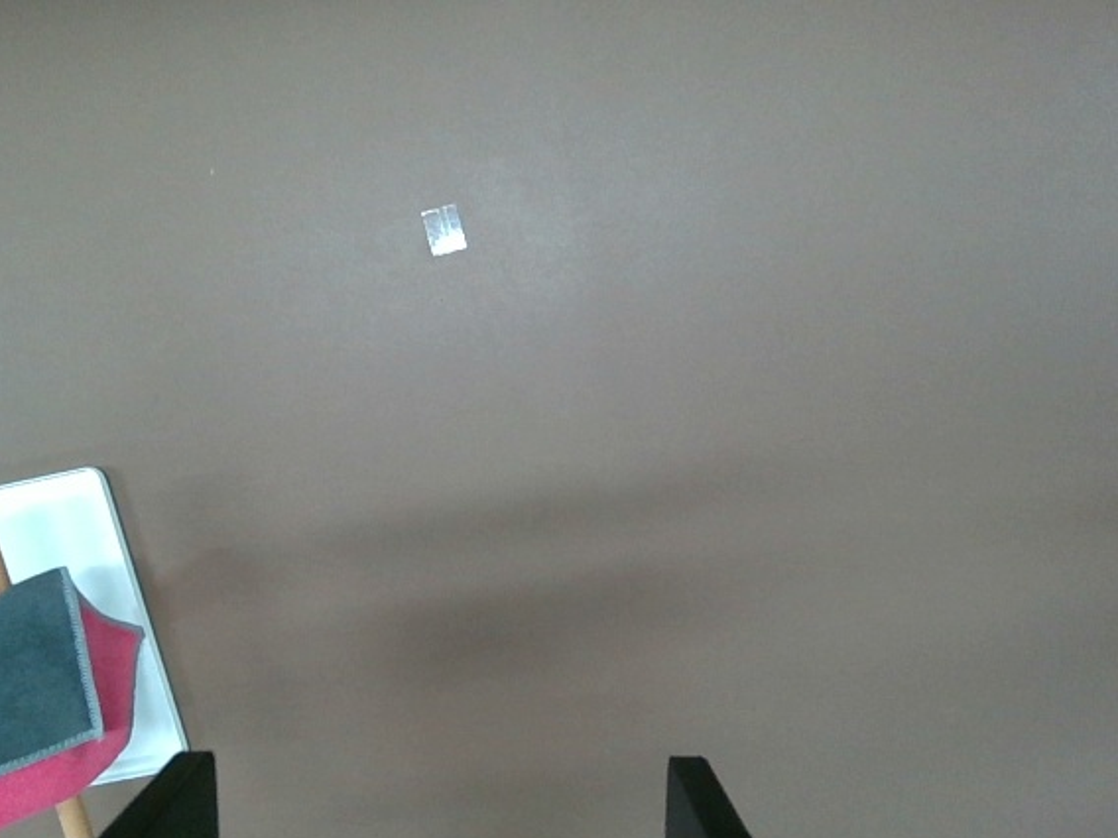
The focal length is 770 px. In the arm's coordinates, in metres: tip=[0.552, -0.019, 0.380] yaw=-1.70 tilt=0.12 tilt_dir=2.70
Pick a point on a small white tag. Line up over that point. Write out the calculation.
Small white tag: pixel (441, 229)
Going straight down, the gripper lands at: (499, 462)
Error right in the image ≈ -0.035 m
Error up in the image ≈ 0.158 m
Image right, in the arm's axes = (cos(yaw), sin(yaw)) = (cos(-1.70), sin(-1.70)) = (-0.129, -0.992)
Image up, in the arm's axes = (-sin(yaw), cos(yaw)) = (0.992, -0.129)
Move = error right * image right + error up * image up = -0.035 * (-0.129, -0.992) + 0.158 * (0.992, -0.129) = (0.161, 0.014) m
New position = tip + move = (0.552, -0.019) + (0.161, 0.014) = (0.713, -0.005) m
Length of the move = sqrt(0.161^2 + 0.014^2) = 0.162 m
Lined up already (within 0.02 m)? 0.162 >= 0.02, so no
